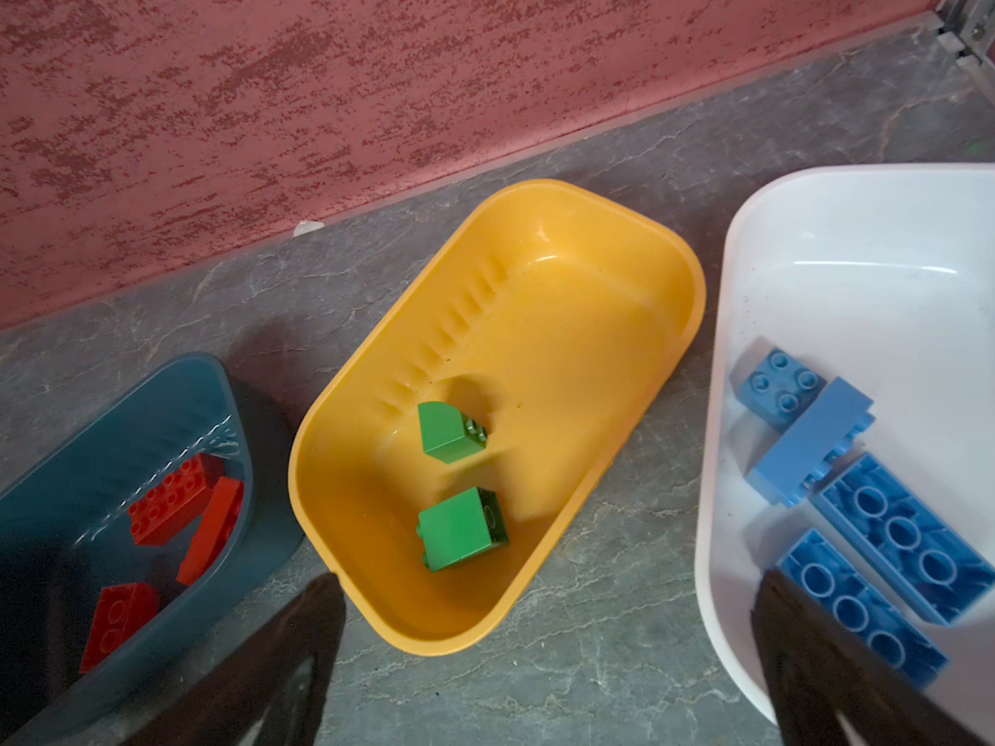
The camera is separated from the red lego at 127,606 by 11 inches.
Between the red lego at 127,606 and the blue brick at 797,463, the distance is 17 inches.
